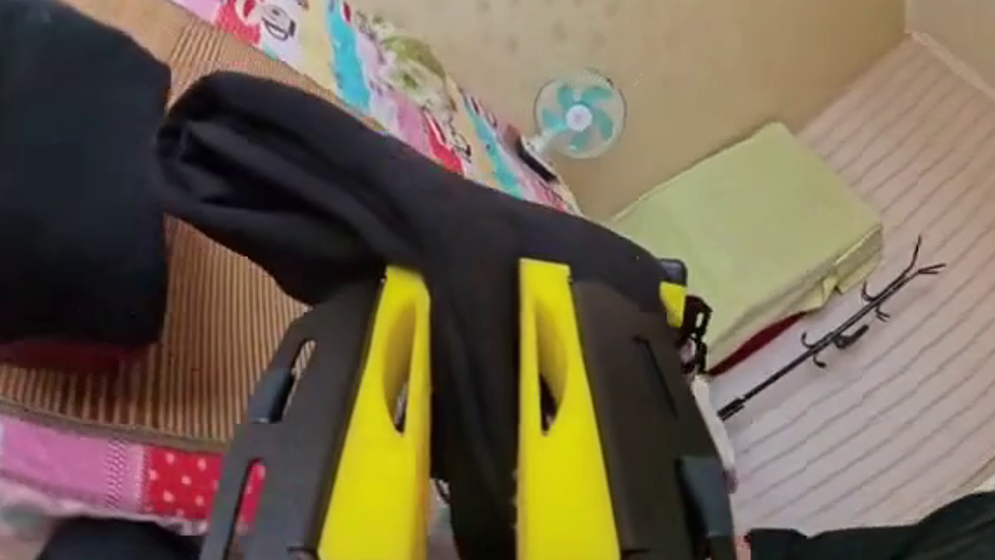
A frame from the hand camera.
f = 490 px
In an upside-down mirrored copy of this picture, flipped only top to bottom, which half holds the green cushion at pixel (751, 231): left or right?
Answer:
Right.
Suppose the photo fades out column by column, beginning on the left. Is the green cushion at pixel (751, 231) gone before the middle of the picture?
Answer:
No.
